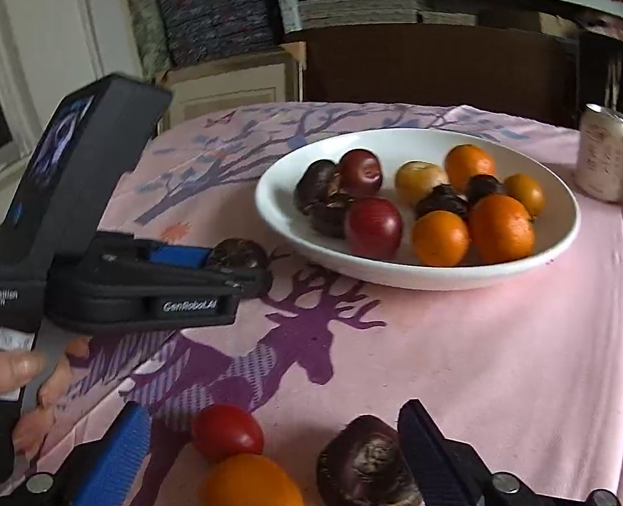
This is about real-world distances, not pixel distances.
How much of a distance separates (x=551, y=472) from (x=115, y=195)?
48.9 centimetres

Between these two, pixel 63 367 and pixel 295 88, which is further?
pixel 295 88

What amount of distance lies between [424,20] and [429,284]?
1.149 m

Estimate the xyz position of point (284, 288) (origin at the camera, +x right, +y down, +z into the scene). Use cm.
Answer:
(-1.7, 2.3, 24.6)

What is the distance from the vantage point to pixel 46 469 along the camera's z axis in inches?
5.56

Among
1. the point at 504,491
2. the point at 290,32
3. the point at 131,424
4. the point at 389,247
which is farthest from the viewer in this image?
the point at 290,32

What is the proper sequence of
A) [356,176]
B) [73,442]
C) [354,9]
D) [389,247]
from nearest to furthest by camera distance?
[73,442], [389,247], [356,176], [354,9]

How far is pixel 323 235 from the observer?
0.273 meters

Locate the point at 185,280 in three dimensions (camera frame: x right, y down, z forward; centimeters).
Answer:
(-5.4, 1.1, 15.7)

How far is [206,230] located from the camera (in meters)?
0.321

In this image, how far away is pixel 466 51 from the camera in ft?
3.131

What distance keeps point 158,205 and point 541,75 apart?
3.513ft

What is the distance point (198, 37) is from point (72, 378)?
1555 millimetres

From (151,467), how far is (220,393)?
0.172ft

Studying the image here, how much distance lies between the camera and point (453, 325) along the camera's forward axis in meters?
0.203

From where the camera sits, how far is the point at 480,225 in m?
0.214

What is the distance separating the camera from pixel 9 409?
0.127 metres

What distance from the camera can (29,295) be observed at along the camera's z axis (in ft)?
0.361

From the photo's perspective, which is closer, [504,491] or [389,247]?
[504,491]

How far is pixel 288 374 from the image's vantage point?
0.188 metres

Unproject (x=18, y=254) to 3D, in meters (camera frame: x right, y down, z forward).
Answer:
(-0.105, -0.003, 0.110)

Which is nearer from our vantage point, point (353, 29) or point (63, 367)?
point (63, 367)

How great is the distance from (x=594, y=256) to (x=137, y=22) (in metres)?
1.684
